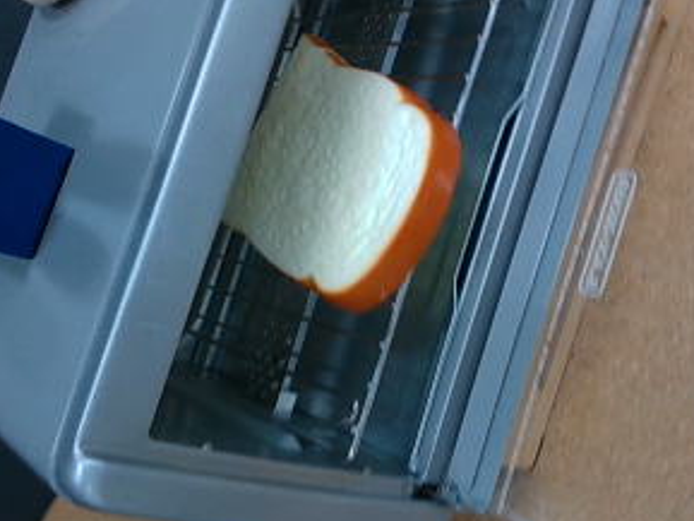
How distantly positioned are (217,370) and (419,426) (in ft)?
0.57

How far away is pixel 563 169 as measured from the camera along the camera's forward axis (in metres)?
0.35

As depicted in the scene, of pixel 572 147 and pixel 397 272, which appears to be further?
pixel 572 147

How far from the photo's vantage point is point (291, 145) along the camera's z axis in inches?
14.16

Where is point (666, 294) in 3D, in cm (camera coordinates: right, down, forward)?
(16.3, 1.7, 37.5)

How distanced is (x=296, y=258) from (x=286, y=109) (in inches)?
3.24

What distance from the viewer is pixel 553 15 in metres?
0.36

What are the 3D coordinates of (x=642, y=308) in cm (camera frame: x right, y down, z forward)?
(15.3, 2.5, 38.1)

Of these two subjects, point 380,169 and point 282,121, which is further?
point 282,121

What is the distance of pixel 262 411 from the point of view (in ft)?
1.25

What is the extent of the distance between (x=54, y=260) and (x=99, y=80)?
77 mm

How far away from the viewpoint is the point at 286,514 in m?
0.29

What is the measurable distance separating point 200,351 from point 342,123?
0.730ft

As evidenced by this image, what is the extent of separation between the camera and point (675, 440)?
353 millimetres

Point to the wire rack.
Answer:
(318, 337)

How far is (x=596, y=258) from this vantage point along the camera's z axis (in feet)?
1.11

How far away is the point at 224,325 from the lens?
18.95 inches

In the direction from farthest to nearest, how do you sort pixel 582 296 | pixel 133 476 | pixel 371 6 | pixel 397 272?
pixel 371 6, pixel 582 296, pixel 397 272, pixel 133 476
